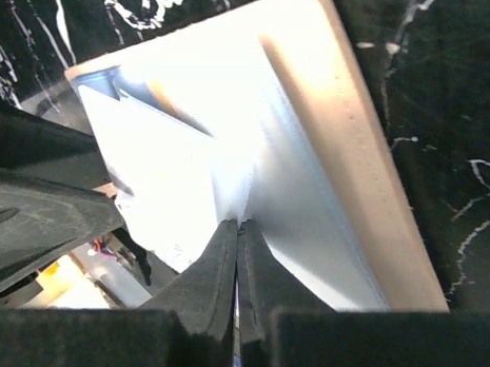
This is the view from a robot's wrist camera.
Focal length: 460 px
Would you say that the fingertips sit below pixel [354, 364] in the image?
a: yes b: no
b
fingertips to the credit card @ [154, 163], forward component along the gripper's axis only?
21 millimetres
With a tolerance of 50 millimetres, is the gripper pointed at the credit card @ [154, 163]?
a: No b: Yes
b
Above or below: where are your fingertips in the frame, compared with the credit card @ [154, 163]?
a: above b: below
b
